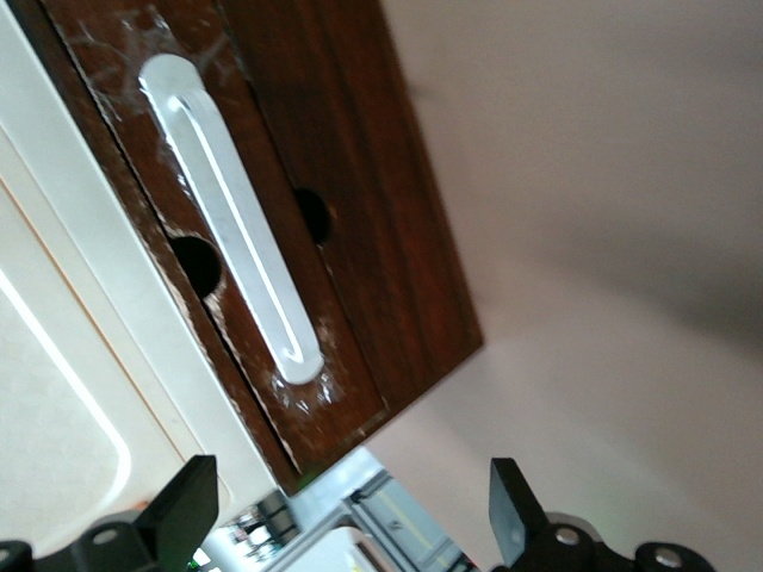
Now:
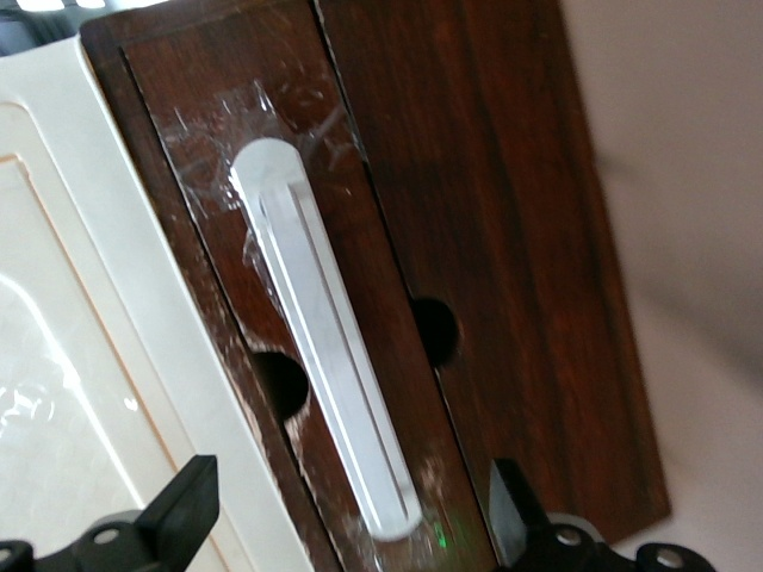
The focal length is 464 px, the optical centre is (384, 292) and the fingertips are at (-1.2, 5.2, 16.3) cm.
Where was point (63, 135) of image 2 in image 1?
out of view
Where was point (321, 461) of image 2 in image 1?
[240, 328]
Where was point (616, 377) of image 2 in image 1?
[439, 245]
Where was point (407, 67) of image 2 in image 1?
[272, 8]
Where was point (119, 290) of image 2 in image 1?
[42, 185]
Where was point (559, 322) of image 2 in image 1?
[399, 206]
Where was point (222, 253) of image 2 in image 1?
[137, 151]
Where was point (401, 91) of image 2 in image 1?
[269, 26]
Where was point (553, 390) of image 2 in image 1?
[400, 255]
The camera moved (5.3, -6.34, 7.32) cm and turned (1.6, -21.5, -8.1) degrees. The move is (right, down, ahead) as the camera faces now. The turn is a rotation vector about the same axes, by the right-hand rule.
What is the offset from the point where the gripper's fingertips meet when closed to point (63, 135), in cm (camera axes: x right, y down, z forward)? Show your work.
In image 1: out of view, so can't triangulate
Estimated depth ≈ 19.0 cm
Right of the camera ≈ -13.3 cm
Down from the camera ≈ -6.5 cm
Offset = (right, down, depth) - fingertips = (-13.3, -6.5, 19.0) - (-1.2, 5.2, 16.3) = (-12.1, -11.7, 2.7) cm
Would closing now pinch that exact spot? no
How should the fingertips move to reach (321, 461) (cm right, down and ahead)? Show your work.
In image 1: (240, 328)
Lens distortion: small
With the camera's turn undone = (240, 328) rotated by (-1.6, 21.5, 8.1) degrees = (414, 332)
Disparity in y = 332 - 461 = -129 px
Pixels from centre = 332 - 292 = 40 px
Depth = (focal length * move down - pixels from centre * move ahead) / disparity = (464 * (-6.34) - 40 * 7.32) / (-129) = (-2941.76 - 292.8) / (-129) = -3234.56 / (-129) = 25.1 cm
Right of the camera = (x - centre x) * depth / focal length = (321 - 384) * 25.1 / 464 = -3.4 cm
Down from the camera = (y - centre y) * depth / focal length = (461 - 292) * 25.1 / 464 = 9.1 cm
Offset = (right, down, depth) - fingertips = (-3.4, 9.1, 25.1) - (-1.2, 5.2, 16.3) = (-2.2, 3.9, 8.8) cm
Would closing now pinch that exact spot? no
